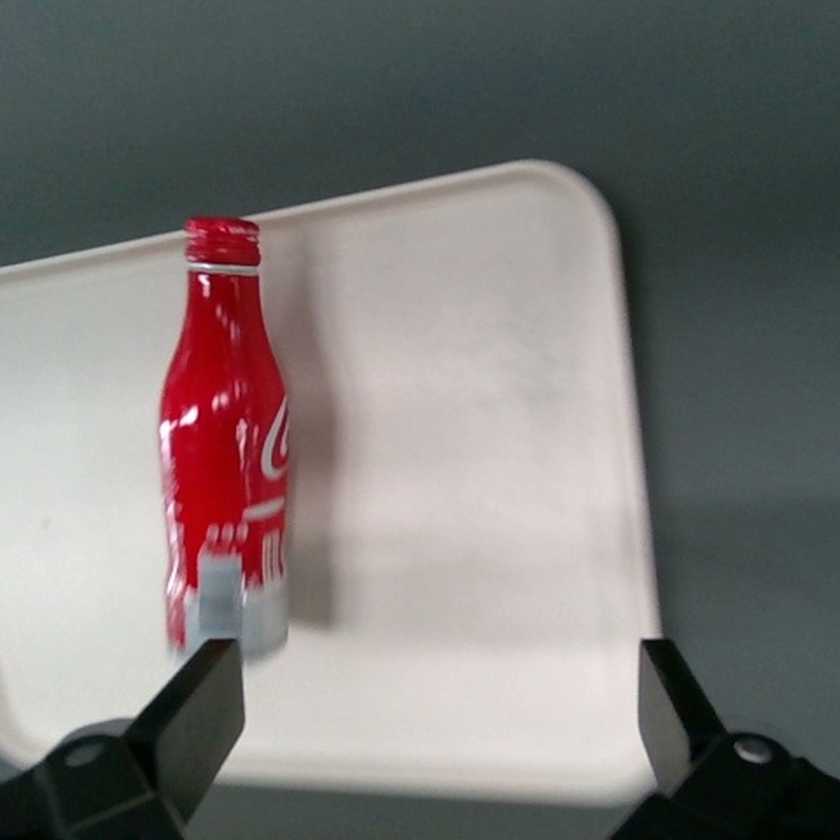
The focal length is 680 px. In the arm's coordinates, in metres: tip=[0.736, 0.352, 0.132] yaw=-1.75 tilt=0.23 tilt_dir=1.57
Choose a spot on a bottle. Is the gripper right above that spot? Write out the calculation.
Bottle: at (224, 403)
Going straight down, the gripper lands at: (529, 488)
Gap right in the image ≈ -0.118 m
Gap up in the image ≈ 0.041 m
Image right, in the arm's axes = (cos(yaw), sin(yaw)) = (cos(-1.75), sin(-1.75)) = (-0.178, -0.984)
Image up, in the arm's axes = (-sin(yaw), cos(yaw)) = (0.984, -0.178)
Move = gap right · image right + gap up · image up = -0.118 · (-0.178, -0.984) + 0.041 · (0.984, -0.178) = (0.061, 0.109) m
New position = tip + move = (0.736, 0.352) + (0.061, 0.109) = (0.797, 0.461) m
Distance to move = √(0.061² + 0.109²) = 0.125 m
Lined up (within 0.02 m)? 0.125 ≥ 0.02, so no
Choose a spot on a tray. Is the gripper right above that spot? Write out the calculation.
Tray: at (473, 564)
Going straight down, the gripper lands at: (529, 488)
Gap right in the image ≈ -0.025 m
Gap up in the image ≈ -0.037 m
Image right, in the arm's axes = (cos(yaw), sin(yaw)) = (cos(-1.75), sin(-1.75)) = (-0.178, -0.984)
Image up, in the arm's axes = (-sin(yaw), cos(yaw)) = (0.984, -0.178)
Move = gap right · image right + gap up · image up = -0.025 · (-0.178, -0.984) + (-0.037) · (0.984, -0.178) = (-0.032, 0.031) m
New position = tip + move = (0.736, 0.352) + (-0.032, 0.031) = (0.704, 0.383) m
Distance to move = √((-0.032)² + 0.031²) = 0.045 m
Lined up (within 0.02 m)? 0.045 ≥ 0.02, so no
